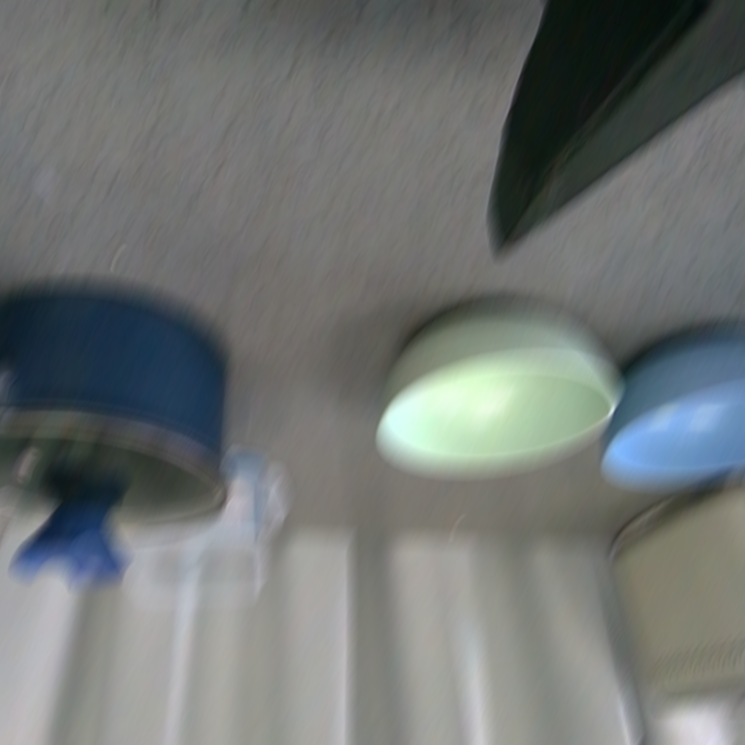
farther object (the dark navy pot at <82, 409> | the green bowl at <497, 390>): The green bowl
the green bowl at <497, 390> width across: 12.3 centimeters
